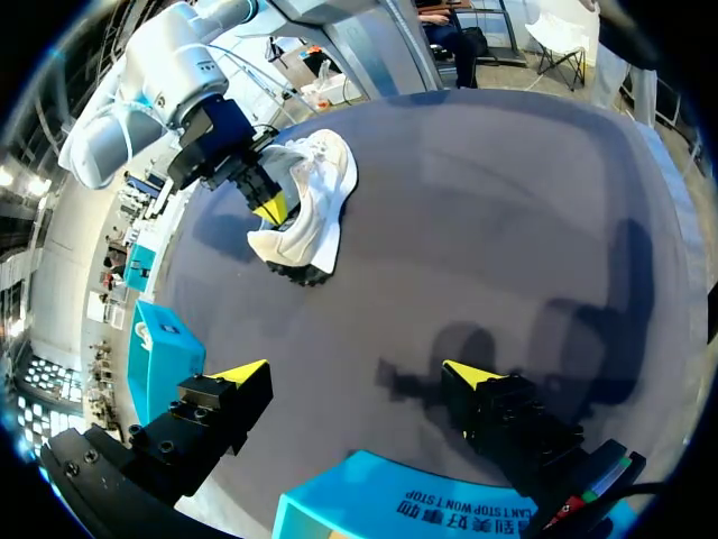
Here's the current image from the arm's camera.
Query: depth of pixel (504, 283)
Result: 23.0 cm, roughly.
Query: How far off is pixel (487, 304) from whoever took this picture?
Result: It's 23.2 cm away.
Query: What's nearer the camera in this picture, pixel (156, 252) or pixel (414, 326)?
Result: Pixel (414, 326) is closer to the camera.
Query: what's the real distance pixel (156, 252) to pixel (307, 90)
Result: Looks like 214.4 cm.
